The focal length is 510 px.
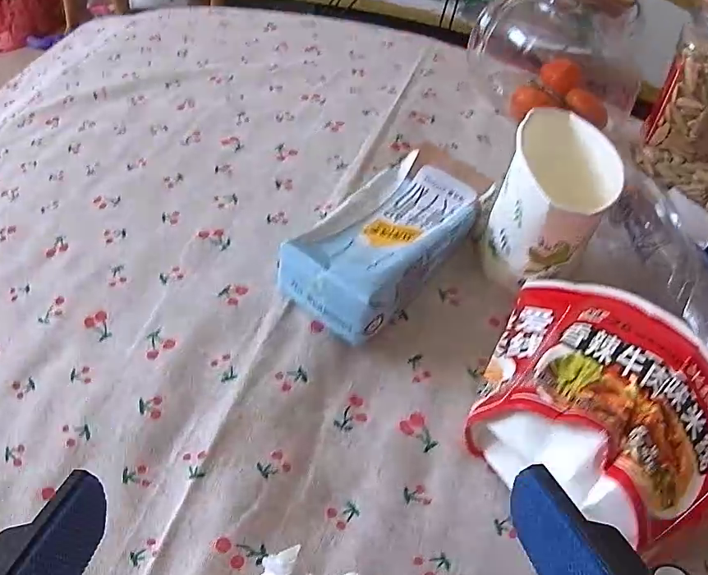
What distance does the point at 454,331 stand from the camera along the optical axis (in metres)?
0.242

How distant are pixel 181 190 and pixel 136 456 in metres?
0.163

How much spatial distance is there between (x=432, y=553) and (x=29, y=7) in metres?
1.571

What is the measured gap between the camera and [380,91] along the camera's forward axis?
369 mm

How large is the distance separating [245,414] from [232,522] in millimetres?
46

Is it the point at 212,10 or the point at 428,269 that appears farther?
the point at 212,10

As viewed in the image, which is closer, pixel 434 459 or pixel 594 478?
pixel 594 478

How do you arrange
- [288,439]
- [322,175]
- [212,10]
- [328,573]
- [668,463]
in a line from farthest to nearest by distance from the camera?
[212,10], [322,175], [288,439], [328,573], [668,463]

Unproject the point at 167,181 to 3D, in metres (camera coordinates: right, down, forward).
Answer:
(-0.112, -0.066, 0.289)

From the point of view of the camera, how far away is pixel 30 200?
27.3 cm

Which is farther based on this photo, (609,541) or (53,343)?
(53,343)

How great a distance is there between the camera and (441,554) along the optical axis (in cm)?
17.4

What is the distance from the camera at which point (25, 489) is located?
0.541 feet

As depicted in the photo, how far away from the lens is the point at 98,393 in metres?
0.197

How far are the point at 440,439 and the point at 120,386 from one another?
0.141 meters

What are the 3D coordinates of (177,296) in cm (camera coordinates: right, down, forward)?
(-8.5, 0.3, 23.5)

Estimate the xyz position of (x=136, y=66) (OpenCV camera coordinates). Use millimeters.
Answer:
(-184, -197, 384)

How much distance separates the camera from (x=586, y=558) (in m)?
0.075

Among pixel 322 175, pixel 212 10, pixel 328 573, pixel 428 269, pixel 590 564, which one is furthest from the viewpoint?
pixel 212 10

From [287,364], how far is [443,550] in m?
0.103

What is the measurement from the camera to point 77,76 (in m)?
0.378

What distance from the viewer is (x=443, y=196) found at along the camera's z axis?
0.260 m

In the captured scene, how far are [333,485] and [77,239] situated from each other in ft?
0.635
